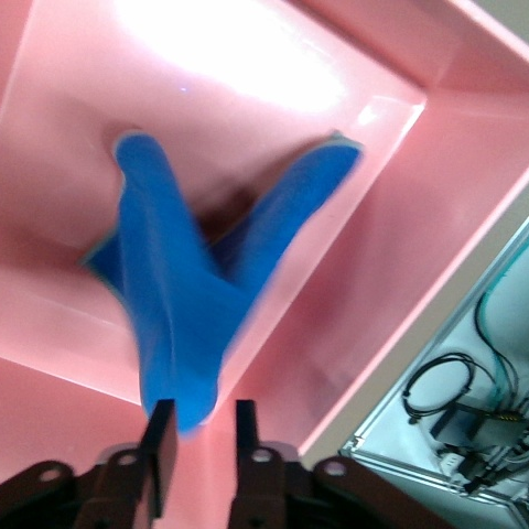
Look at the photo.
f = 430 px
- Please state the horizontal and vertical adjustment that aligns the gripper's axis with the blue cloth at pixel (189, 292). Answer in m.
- Left: 0.011 metres, up: 0.041 metres
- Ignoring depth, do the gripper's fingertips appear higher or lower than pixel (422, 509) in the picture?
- Higher
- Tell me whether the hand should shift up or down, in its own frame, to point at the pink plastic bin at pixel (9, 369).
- Down
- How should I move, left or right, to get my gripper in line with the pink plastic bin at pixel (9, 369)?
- Left
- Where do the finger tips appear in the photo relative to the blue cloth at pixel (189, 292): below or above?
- Below
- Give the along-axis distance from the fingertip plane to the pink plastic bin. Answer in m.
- 0.142 metres
